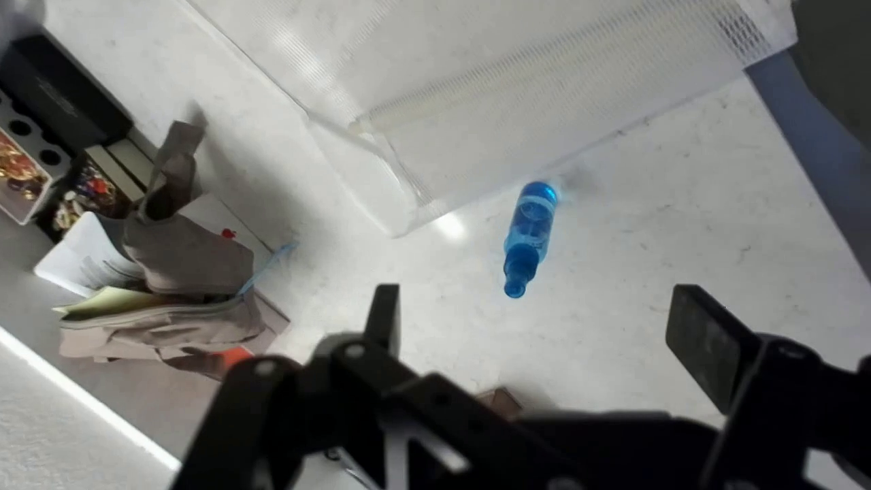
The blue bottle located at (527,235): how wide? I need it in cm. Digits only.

3.1

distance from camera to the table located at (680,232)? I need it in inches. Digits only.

16.0

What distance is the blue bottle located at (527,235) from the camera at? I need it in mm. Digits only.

352

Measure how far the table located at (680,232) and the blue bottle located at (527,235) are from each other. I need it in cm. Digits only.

14.4

